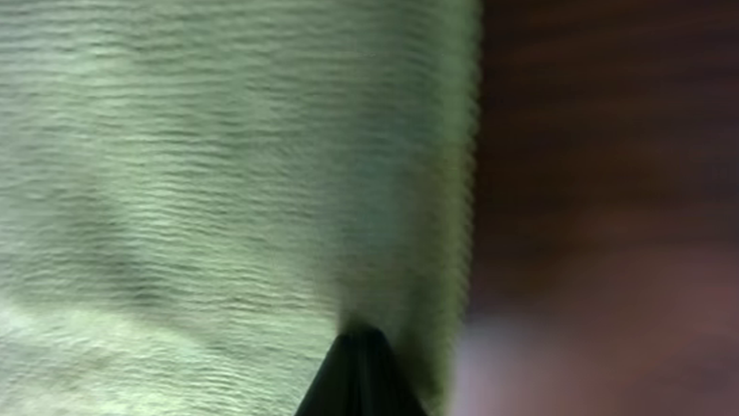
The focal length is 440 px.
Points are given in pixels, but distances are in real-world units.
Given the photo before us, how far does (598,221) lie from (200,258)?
0.08 m

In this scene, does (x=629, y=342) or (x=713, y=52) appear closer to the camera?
(x=713, y=52)

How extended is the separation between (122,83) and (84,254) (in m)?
0.04

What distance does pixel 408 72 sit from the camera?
71 millimetres

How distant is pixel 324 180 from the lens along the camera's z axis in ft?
0.26

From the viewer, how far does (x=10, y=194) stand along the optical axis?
0.09 meters

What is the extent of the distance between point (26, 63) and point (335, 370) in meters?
0.08

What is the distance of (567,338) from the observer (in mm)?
89

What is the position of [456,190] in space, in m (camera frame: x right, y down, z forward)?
(0.015, -0.003, 0.079)

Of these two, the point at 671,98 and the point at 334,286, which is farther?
the point at 334,286

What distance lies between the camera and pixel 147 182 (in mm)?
86

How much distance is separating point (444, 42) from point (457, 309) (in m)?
0.05

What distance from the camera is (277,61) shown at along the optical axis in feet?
0.24

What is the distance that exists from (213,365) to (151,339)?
0.053ft

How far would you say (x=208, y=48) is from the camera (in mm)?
73

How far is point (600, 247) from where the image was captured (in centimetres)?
8.0

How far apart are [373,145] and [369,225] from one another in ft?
0.05

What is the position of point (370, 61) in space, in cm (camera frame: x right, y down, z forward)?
(0.0, -2.4, 7.1)

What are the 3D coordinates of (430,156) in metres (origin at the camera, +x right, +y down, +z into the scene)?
(0.010, -0.009, 0.076)

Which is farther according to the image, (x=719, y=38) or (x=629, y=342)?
(x=629, y=342)

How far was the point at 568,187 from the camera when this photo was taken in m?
0.08
